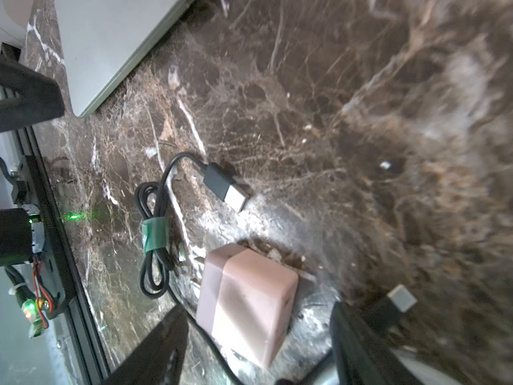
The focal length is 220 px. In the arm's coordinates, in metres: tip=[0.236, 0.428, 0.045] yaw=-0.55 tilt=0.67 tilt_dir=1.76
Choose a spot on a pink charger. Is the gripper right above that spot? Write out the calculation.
Pink charger: at (247, 295)
Going straight down, the gripper lands at: (263, 312)
Gap right in the picture ≈ -0.008 m
Gap up in the picture ≈ 0.006 m
Picture right, in the arm's axes = (cos(yaw), sin(yaw)) = (cos(-0.55), sin(-0.55)) = (0.853, -0.523)
Picture up, in the arm's axes = (-sin(yaw), cos(yaw)) = (0.523, 0.853)
Move = gap right · picture right + gap up · picture up = -0.008 · (0.853, -0.523) + 0.006 · (0.523, 0.853) = (-0.004, 0.009) m
Target = tip + move = (0.236, 0.428) + (-0.004, 0.009) = (0.232, 0.437) m
Length of the move = √((-0.004)² + 0.009²) = 0.010 m
Lined up (within 0.02 m)? 0.010 < 0.02, so yes
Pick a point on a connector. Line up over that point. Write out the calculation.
Connector: at (219, 181)
Going straight down, the gripper lands at: (263, 312)
Gap right in the picture ≈ -0.039 m
Gap up in the picture ≈ 0.056 m
Picture right, in the arm's axes = (cos(yaw), sin(yaw)) = (cos(-0.55), sin(-0.55)) = (0.853, -0.523)
Picture up, in the arm's axes = (-sin(yaw), cos(yaw)) = (0.523, 0.853)
Move = gap right · picture right + gap up · picture up = -0.039 · (0.853, -0.523) + 0.056 · (0.523, 0.853) = (-0.004, 0.068) m
Target = tip + move = (0.236, 0.428) + (-0.004, 0.068) = (0.232, 0.496) m
Length of the move = √((-0.004)² + 0.068²) = 0.068 m
Lined up before moving (within 0.02 m)? 0.068 ≥ 0.02, so no
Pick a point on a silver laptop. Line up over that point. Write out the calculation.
Silver laptop: at (109, 31)
Going straight down, the gripper lands at: (263, 312)
Gap right in the picture ≈ -0.147 m
Gap up in the picture ≈ 0.173 m
Picture right, in the arm's axes = (cos(yaw), sin(yaw)) = (cos(-0.55), sin(-0.55)) = (0.853, -0.523)
Picture up, in the arm's axes = (-sin(yaw), cos(yaw)) = (0.523, 0.853)
Move = gap right · picture right + gap up · picture up = -0.147 · (0.853, -0.523) + 0.173 · (0.523, 0.853) = (-0.035, 0.224) m
Target = tip + move = (0.236, 0.428) + (-0.035, 0.224) = (0.201, 0.652) m
Length of the move = √((-0.035)² + 0.224²) = 0.227 m
Lined up before moving (within 0.02 m)? 0.227 ≥ 0.02, so no
